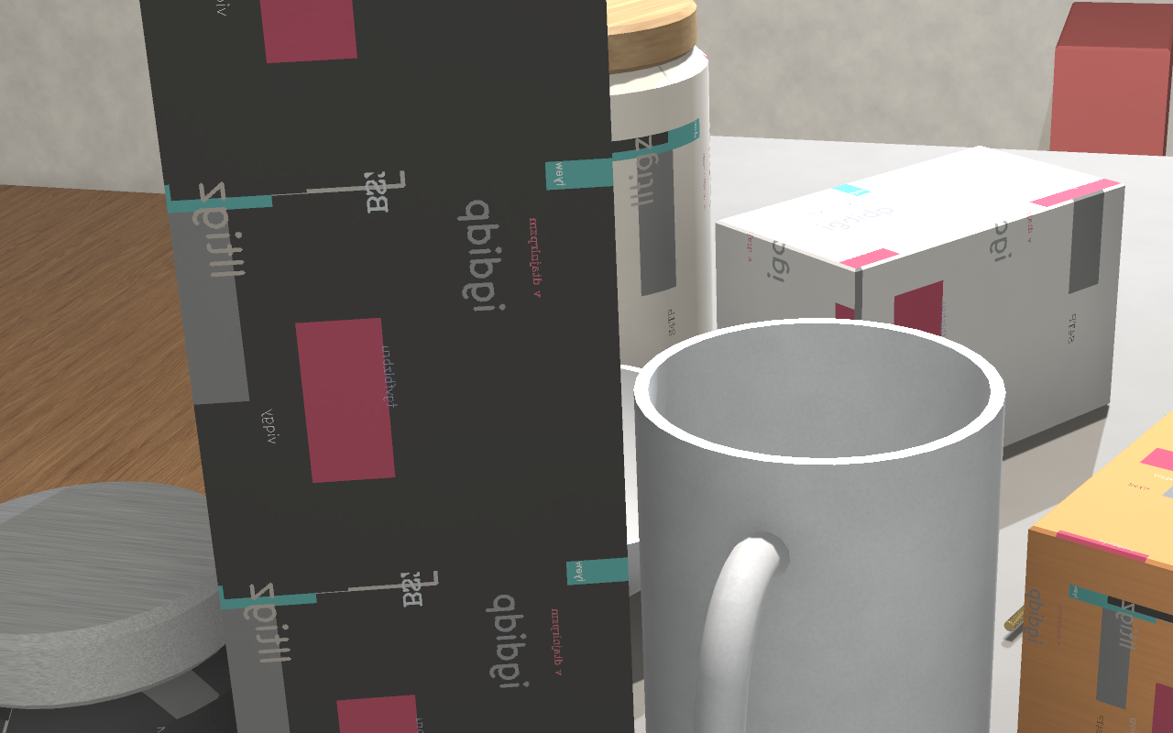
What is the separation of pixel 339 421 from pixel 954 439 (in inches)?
6.53

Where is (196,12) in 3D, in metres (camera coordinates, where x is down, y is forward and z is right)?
(-0.042, 0.224, -0.047)

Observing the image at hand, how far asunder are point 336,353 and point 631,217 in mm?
362

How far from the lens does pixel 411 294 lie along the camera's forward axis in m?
0.240

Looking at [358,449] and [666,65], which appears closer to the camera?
[358,449]

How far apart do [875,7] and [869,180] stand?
257.0cm

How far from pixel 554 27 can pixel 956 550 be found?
19.1 centimetres

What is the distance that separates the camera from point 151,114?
3608 millimetres

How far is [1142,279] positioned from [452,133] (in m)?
0.576

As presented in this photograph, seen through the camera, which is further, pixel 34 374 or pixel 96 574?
pixel 34 374

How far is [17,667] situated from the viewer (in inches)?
12.65

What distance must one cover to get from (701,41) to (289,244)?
119.99 inches

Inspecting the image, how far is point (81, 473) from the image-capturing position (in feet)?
8.213

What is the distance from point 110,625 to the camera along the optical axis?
32.3cm

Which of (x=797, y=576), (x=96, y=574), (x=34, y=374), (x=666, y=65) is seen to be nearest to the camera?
(x=96, y=574)

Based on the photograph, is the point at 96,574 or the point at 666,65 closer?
the point at 96,574

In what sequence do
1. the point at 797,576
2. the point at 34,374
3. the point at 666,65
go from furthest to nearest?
the point at 34,374 → the point at 666,65 → the point at 797,576

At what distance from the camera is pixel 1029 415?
62.0cm

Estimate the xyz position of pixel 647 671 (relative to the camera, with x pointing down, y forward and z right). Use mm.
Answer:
(68, 421, 14)

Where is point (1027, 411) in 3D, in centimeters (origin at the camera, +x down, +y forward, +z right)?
(1.5, 61.9, 14.5)

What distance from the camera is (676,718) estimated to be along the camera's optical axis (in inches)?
16.09

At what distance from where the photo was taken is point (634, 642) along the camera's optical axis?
51.4 cm

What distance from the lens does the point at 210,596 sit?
1.098ft
